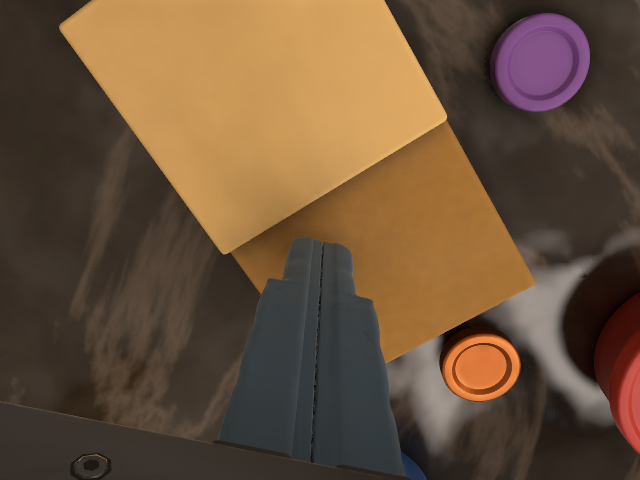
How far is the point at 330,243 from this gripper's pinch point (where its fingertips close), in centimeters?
1.2

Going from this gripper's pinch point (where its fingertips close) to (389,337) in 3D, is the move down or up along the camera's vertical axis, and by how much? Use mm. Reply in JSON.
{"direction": "down", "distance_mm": 30}

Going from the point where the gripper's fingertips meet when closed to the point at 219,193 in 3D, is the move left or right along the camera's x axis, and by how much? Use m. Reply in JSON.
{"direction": "left", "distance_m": 0.036}

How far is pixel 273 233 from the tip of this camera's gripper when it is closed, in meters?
0.026

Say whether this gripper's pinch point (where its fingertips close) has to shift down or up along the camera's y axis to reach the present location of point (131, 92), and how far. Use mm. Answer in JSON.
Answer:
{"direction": "up", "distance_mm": 64}

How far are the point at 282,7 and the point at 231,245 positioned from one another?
0.088 meters

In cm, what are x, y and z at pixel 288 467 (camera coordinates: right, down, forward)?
(-0.4, 3.1, 7.4)

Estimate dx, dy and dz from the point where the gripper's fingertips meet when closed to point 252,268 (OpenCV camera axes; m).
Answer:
(-0.026, 0.000, 0.018)

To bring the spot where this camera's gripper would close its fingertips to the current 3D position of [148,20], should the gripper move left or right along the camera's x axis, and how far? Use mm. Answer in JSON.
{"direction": "left", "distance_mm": 57}

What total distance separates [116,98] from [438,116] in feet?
0.378

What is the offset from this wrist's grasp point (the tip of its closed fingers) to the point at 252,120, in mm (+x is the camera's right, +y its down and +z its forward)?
(-23, -54, -10)

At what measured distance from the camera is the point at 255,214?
20.9 centimetres

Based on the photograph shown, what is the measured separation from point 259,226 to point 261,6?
7.8 cm

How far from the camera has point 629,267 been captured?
0.275m

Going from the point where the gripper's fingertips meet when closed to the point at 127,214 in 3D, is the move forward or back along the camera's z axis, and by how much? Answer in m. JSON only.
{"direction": "forward", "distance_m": 0.064}

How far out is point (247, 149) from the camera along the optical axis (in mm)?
201

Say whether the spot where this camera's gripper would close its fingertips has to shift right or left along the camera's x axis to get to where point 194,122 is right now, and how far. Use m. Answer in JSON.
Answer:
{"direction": "left", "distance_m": 0.044}

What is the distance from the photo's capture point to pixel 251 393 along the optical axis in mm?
106

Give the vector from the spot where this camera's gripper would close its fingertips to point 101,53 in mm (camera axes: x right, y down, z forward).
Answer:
(-75, -76, -16)

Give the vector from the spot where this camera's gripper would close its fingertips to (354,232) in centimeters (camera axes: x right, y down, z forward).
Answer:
(1.5, -1.4, 1.2)
